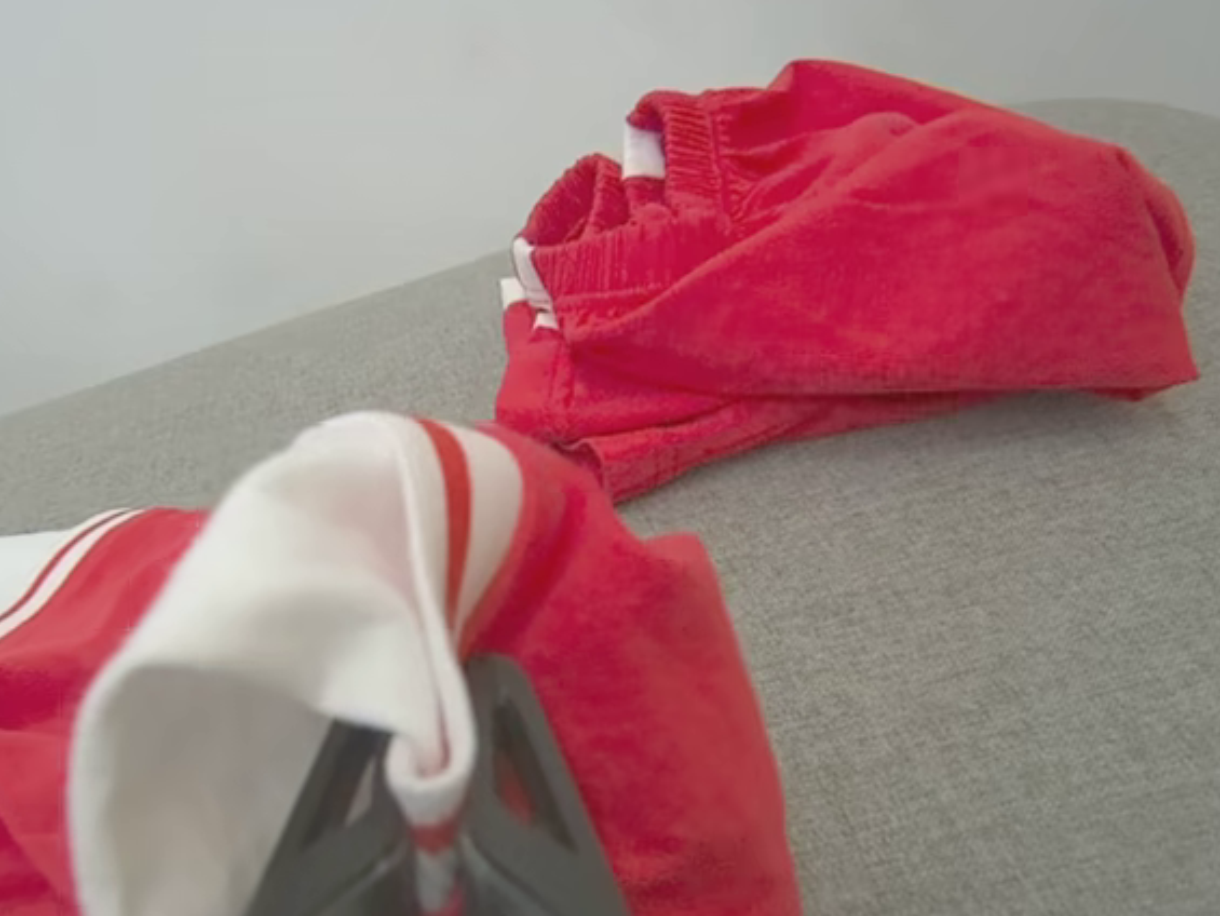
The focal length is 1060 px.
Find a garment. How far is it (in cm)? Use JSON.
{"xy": [854, 251], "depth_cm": 21.2}
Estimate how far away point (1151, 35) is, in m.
0.51
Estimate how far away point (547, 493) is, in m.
0.11
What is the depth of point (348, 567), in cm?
9.1
